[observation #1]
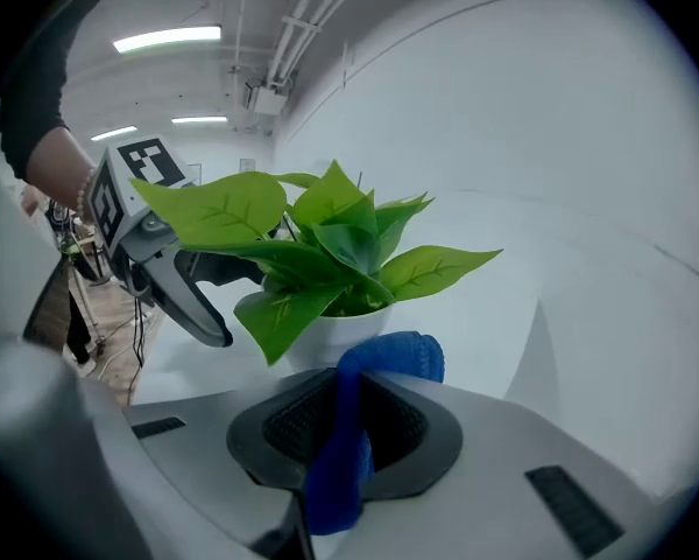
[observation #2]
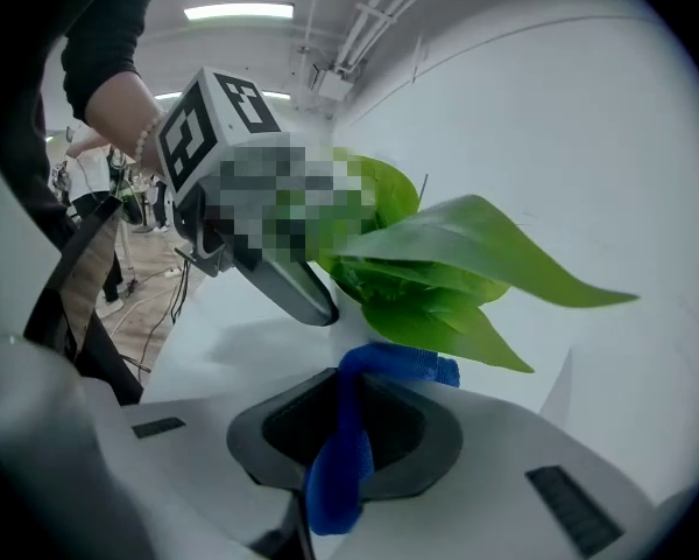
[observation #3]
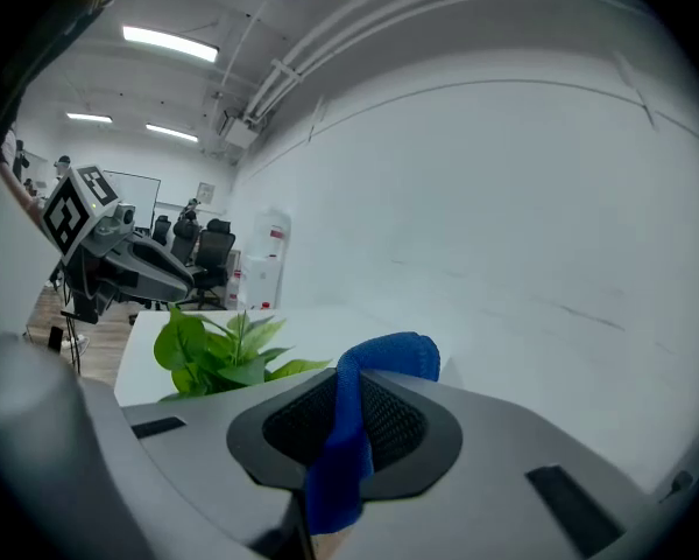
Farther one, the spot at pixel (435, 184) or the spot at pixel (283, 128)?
The spot at pixel (283, 128)
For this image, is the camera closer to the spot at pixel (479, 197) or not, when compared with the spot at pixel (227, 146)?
Yep
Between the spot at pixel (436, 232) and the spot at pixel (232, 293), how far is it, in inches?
93.6 inches
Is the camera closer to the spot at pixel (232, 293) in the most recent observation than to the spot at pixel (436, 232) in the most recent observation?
Nope
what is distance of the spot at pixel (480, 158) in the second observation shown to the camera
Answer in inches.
25.2 inches
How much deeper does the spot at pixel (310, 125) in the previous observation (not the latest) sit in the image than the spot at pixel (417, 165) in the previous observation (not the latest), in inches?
109.3 inches
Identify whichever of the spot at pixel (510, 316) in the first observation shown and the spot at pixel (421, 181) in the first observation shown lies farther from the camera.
The spot at pixel (421, 181) in the first observation shown
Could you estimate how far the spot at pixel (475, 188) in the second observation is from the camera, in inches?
27.0 inches
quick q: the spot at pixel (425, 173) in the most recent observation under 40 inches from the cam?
Yep
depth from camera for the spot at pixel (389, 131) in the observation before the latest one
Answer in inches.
56.4 inches
